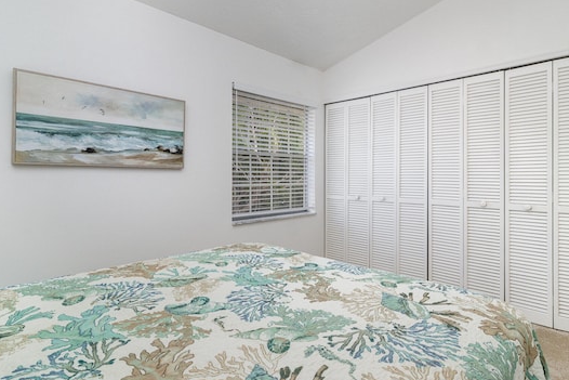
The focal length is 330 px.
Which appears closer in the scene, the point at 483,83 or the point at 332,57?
the point at 483,83

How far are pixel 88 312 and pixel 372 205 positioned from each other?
2.94 metres

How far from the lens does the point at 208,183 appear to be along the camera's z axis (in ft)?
9.51

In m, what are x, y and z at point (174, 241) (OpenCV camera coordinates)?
(-0.90, 0.42, 2.69)

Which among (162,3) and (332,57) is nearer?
(162,3)

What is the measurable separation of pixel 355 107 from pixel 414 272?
72.6 inches

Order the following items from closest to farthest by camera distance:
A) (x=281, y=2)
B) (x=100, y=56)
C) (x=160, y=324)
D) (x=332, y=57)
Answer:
(x=160, y=324)
(x=100, y=56)
(x=281, y=2)
(x=332, y=57)

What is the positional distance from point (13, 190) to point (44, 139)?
1.12ft

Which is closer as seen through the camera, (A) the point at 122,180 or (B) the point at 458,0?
(A) the point at 122,180

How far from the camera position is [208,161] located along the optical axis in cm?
289

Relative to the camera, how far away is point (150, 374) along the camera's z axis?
77 centimetres

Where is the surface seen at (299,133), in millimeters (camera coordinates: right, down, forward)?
(168, -654, 3760)

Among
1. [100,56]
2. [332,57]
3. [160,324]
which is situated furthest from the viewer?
[332,57]

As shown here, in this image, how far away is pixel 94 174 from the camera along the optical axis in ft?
7.31

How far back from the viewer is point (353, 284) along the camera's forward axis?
4.66 ft

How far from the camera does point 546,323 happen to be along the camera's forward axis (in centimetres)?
253

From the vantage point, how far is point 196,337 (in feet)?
3.11

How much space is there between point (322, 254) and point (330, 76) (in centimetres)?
216

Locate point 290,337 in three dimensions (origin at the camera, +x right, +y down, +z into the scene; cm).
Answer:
(2, 42, 95)

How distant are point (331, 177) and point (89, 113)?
8.52 feet

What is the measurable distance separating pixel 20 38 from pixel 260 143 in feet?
6.56

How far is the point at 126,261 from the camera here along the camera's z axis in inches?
94.9

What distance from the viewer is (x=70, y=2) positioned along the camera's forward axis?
2.07m
